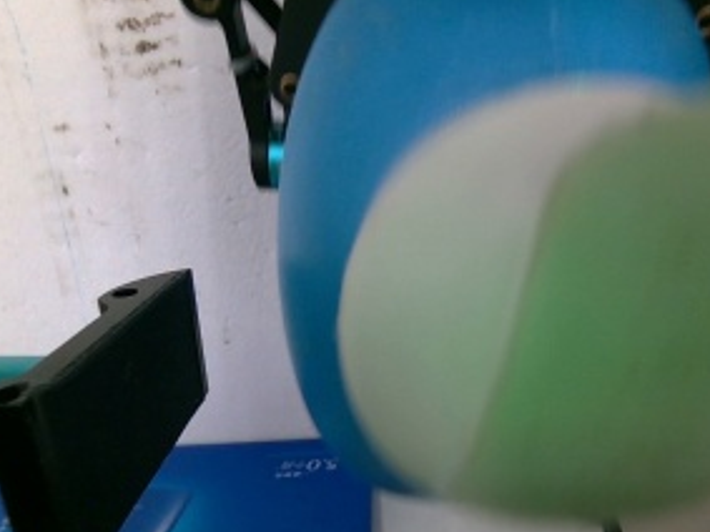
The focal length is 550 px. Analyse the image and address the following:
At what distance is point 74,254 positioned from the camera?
312 mm

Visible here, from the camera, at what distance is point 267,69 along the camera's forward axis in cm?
13.3

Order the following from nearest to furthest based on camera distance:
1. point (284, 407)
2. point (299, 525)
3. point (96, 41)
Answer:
point (299, 525) → point (96, 41) → point (284, 407)

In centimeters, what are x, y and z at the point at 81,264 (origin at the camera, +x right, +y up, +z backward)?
(-14.8, 0.0, -31.3)

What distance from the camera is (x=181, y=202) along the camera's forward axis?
0.30m

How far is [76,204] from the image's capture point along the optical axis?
30.5 centimetres

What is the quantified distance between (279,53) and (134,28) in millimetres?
202

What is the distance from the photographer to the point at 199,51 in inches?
11.20

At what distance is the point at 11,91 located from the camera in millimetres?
294

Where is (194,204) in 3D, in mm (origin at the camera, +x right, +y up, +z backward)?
(-84, 33, -302)

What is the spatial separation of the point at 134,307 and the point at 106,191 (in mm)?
243

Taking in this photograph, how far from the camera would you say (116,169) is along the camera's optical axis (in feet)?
0.98

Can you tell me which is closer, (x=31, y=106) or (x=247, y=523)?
(x=247, y=523)

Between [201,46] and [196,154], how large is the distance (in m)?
0.05

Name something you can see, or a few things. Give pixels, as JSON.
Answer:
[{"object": "blurred cap", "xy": [595, 304]}]

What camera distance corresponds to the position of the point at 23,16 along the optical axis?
0.938ft

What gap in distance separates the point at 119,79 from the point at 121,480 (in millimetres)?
260
